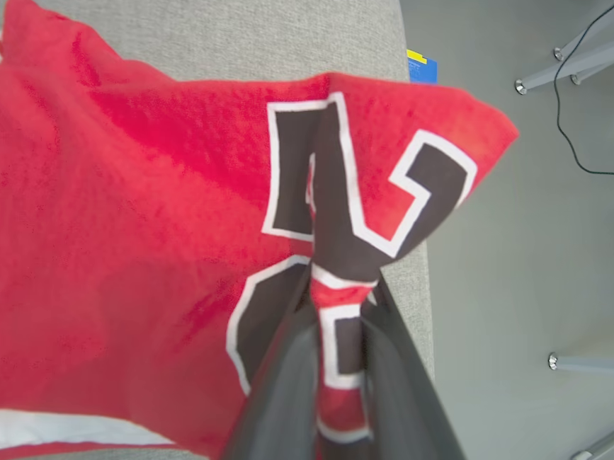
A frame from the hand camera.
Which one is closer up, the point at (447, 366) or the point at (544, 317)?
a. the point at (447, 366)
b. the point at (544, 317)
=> a
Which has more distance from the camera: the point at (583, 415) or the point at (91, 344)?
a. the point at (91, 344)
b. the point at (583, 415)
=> b
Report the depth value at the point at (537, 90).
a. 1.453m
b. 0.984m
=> b
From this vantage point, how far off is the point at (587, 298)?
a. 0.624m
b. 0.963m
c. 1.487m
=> b
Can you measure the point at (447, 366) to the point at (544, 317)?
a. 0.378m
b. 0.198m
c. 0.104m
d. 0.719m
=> a
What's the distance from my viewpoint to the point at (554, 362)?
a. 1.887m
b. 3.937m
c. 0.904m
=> c
